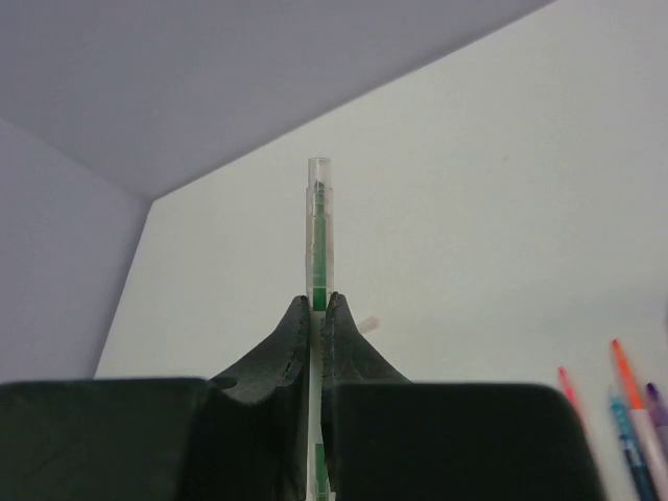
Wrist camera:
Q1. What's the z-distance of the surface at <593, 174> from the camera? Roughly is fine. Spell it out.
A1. Thirty-three centimetres

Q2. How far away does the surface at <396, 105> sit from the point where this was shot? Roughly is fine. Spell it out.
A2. Fifty-two centimetres

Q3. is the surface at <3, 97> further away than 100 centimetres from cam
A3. No

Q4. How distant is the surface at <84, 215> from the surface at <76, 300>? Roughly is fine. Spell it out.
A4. Fourteen centimetres

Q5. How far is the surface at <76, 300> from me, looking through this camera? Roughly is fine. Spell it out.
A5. Sixty-five centimetres

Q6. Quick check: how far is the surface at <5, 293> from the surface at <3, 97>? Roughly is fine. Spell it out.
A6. Thirty-one centimetres

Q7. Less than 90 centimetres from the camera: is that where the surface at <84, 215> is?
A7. Yes

